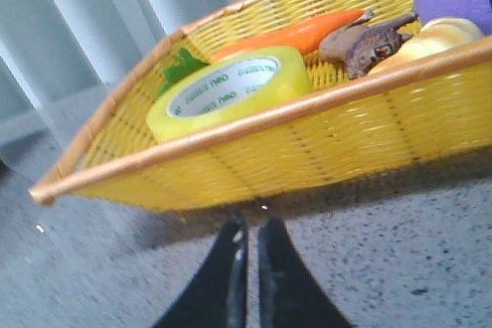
Looking at this image, which object is farther from the gripper's fingertips: the yellow basket at (490,92) or the yellow tape roll?
Answer:
The yellow tape roll
what move in the camera's directions, left/right, up/down and forward/back, gets the orange carrot at (305,34) to where the yellow basket at (490,92) is? I need it in cm.
Answer:
5.1cm to the right, 6.1cm down and 21.5cm back
